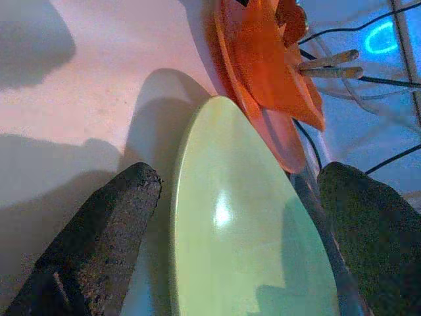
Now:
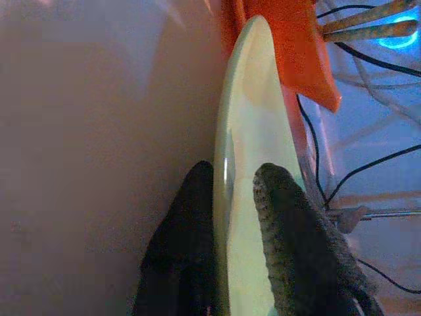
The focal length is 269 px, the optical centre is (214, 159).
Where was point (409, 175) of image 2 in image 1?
[408, 175]
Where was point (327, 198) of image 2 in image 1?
hidden
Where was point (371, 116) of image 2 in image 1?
[364, 124]
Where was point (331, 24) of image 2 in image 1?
[304, 61]
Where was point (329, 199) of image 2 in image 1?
hidden
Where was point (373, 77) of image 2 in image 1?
[359, 89]
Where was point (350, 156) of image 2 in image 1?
[350, 162]
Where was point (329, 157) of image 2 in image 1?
hidden
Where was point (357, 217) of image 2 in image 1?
hidden
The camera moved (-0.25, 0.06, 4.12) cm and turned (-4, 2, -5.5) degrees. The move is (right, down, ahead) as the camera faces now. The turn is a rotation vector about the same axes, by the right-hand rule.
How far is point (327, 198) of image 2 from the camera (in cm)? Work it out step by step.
Same point in image 1: hidden, so can't triangulate
Estimated depth ~ 55.0 cm
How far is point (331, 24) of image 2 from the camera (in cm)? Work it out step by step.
Same point in image 1: (304, 61)
Lens distortion: small
Without the rotation = (304, 61) rotated by (4, -2, 5.5) degrees = (306, 49)
Disparity in x = 306 - 331 = -25 px
Pixels from centre = 306 - 214 = 92 px
Depth = (focal length * move right - pixels from centre * move ahead) / disparity = (269 * (-0.25) - 92 * 4.12) / (-25) = (-67.25 - 379.04) / (-25) = -446.29 / (-25) = 17.9 cm
